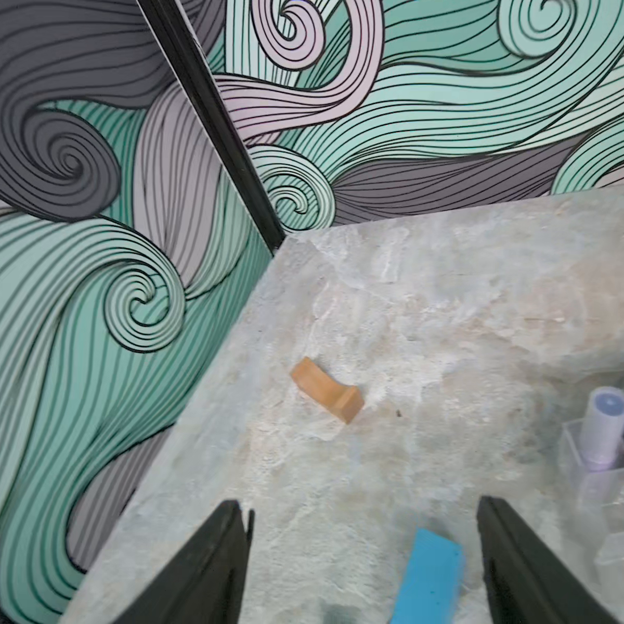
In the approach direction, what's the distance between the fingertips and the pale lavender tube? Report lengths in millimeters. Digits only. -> 69
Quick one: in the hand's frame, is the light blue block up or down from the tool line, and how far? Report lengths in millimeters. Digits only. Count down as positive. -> 128
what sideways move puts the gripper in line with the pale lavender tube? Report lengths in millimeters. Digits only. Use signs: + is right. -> 118
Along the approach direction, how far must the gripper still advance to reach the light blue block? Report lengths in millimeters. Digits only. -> 53
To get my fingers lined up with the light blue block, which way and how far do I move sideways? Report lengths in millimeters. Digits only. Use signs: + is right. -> 40
